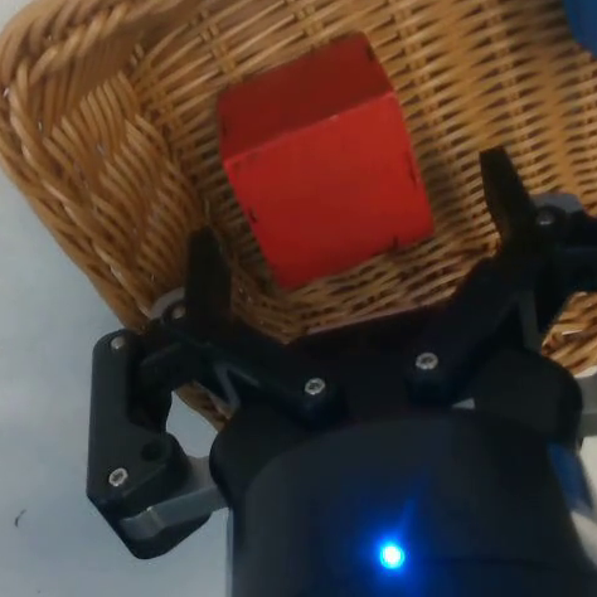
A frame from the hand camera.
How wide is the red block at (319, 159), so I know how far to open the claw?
The red block at (319, 159): about 4.9 cm.
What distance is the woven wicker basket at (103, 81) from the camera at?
Close to 23.5 cm.
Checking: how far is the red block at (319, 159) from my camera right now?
The camera is 20.9 cm from the red block at (319, 159).
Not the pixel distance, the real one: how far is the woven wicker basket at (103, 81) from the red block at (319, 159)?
That's roughly 7.4 cm.
